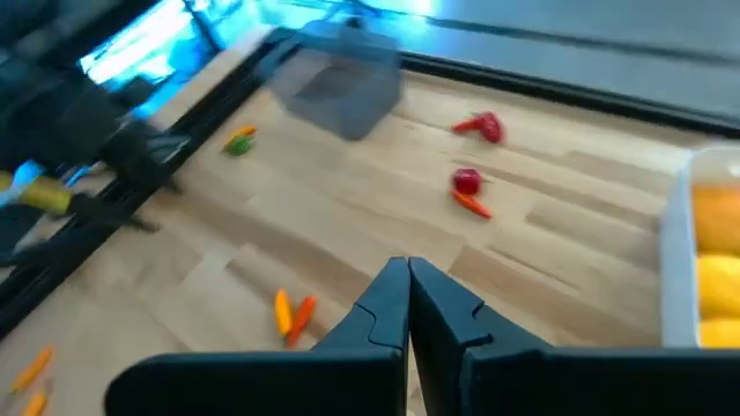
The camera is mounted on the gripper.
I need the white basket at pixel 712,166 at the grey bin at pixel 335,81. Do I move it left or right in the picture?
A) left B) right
A)
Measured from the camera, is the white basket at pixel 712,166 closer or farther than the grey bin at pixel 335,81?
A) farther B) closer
B)
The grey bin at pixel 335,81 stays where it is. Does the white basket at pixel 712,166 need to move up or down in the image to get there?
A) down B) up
B)
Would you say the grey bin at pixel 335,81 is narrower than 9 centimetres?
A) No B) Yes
A)
